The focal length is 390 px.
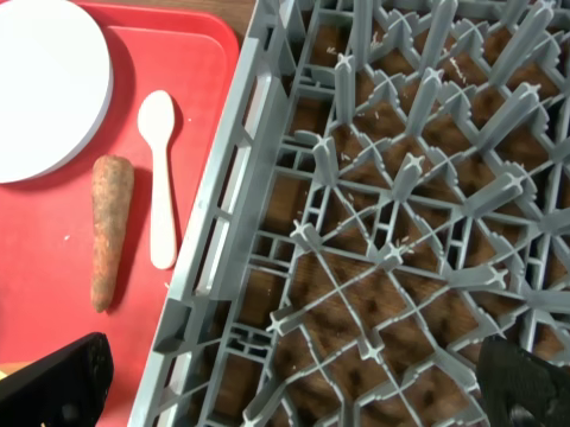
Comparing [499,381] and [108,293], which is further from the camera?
[108,293]

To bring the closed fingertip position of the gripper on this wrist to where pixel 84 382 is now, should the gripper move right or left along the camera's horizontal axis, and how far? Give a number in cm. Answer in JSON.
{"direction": "left", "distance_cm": 4.6}

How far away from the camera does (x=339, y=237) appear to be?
11.41 inches

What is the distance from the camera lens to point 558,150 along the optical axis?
0.866 ft

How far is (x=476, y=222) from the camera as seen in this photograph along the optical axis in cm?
27.4

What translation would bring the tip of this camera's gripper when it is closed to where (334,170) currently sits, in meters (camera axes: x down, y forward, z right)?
(-0.064, 0.170, 0.032)

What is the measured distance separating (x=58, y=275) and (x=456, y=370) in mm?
315

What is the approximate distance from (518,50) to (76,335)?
39.4 centimetres

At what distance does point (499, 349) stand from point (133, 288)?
0.29 meters

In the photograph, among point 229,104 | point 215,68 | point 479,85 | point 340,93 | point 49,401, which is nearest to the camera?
point 49,401

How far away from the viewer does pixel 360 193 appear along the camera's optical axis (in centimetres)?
29.3

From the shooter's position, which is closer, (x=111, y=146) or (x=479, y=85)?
(x=479, y=85)

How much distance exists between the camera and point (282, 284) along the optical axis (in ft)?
0.97

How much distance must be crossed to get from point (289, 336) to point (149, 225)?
14.8cm

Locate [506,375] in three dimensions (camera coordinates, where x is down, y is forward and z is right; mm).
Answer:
(35, 82, 48)

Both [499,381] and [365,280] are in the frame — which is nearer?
[499,381]

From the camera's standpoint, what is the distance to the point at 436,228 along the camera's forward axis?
0.911ft

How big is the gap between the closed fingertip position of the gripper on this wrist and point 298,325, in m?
0.19

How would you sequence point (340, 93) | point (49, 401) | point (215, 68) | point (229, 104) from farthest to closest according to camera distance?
point (215, 68) → point (340, 93) → point (229, 104) → point (49, 401)

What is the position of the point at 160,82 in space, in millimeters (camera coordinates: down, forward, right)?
(-119, 352, -113)

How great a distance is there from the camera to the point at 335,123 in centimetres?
30.1

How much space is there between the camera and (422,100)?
9.33 inches

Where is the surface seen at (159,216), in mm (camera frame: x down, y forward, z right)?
(2, 321, -103)

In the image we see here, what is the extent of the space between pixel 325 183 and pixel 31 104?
29.5 cm

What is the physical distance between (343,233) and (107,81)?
246mm

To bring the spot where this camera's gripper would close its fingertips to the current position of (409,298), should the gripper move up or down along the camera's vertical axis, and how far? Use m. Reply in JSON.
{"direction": "down", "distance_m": 0.026}

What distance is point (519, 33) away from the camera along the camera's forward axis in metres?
0.24
